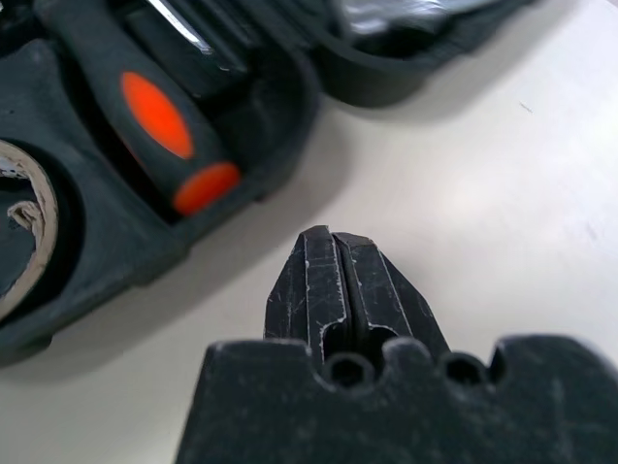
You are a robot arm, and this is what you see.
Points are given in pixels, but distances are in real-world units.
### So how far is the point at x=56, y=65 from the point at x=127, y=249?
about 6.5 centimetres

### i need the depth for the point at x=127, y=249
about 9.7 centimetres

### Where along the depth axis is the point at x=547, y=46, counting from the camera?
about 14.7 centimetres

### Depth check: is the point at x=536, y=101 in front of the point at x=224, y=304 from the camera's point of view? True or false?
false

### From where this photo was taken, how far away is the point at x=56, y=65?
about 11.4 centimetres

### Let me know whether the point at x=180, y=178 is farther from the camera than 21 centimetres. True or false?
false

### From the camera, how far is the point at x=480, y=114?
about 13.7 centimetres

